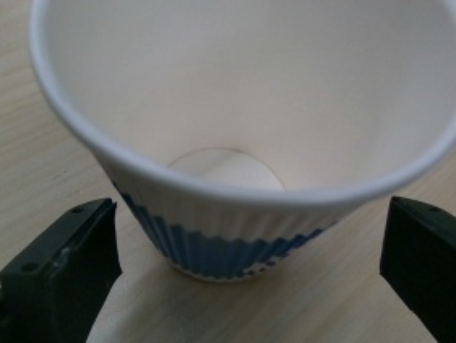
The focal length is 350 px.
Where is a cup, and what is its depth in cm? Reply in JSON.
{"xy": [219, 134], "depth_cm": 14.8}
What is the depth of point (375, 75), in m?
0.091
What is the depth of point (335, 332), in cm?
12.8
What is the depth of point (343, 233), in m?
0.146
